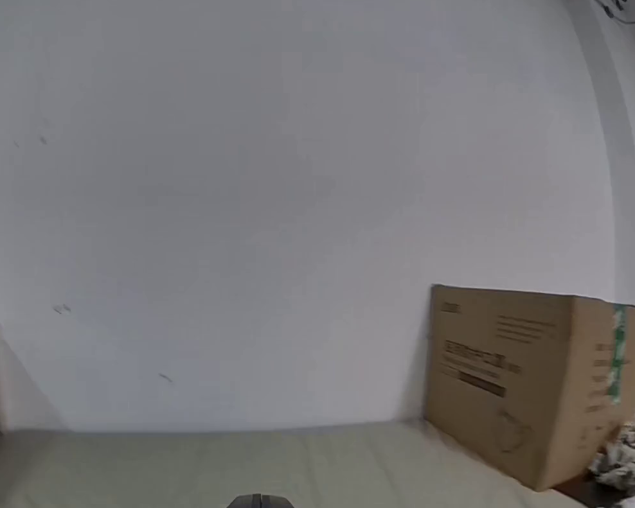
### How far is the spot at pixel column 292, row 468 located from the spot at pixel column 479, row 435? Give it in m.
0.588

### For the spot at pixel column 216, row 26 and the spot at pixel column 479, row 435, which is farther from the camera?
spot at pixel column 216, row 26

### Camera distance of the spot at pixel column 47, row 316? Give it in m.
0.898

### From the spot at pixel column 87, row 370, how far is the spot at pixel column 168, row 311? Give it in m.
0.327

